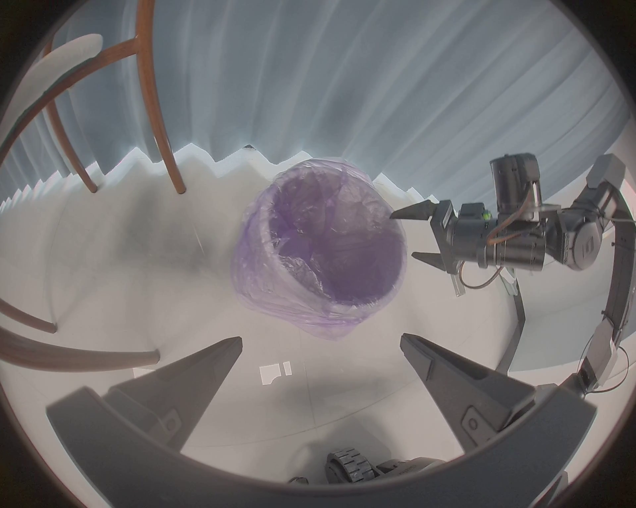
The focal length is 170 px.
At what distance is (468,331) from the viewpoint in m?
0.615

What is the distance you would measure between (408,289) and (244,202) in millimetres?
596

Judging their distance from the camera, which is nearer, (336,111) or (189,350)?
(189,350)

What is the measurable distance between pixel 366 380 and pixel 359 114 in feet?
2.333

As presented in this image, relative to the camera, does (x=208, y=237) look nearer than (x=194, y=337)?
No

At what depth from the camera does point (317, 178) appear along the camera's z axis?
0.260 meters

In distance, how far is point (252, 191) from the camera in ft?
1.544

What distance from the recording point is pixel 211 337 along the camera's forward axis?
0.302m

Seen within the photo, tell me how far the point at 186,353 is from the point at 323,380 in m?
0.306

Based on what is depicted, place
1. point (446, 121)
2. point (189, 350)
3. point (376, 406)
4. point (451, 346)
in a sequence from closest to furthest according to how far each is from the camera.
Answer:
1. point (189, 350)
2. point (376, 406)
3. point (446, 121)
4. point (451, 346)

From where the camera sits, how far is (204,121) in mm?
328

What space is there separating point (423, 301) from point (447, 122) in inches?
25.72

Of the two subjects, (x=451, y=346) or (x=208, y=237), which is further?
(x=451, y=346)

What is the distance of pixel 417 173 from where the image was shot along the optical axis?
0.643 metres

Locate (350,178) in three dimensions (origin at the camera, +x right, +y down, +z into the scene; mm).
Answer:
(54, -126, 270)

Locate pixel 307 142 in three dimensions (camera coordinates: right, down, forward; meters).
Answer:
(-0.038, -0.387, 0.529)

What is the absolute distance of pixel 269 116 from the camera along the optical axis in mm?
377

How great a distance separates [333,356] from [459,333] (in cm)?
63.1

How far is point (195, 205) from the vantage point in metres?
0.390

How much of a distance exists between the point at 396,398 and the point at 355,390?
0.503 feet

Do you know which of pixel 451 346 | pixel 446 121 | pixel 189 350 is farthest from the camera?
pixel 451 346

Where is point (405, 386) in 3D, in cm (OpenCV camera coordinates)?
(26.4, 40.1, 40.1)

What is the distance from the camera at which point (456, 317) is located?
0.608 meters
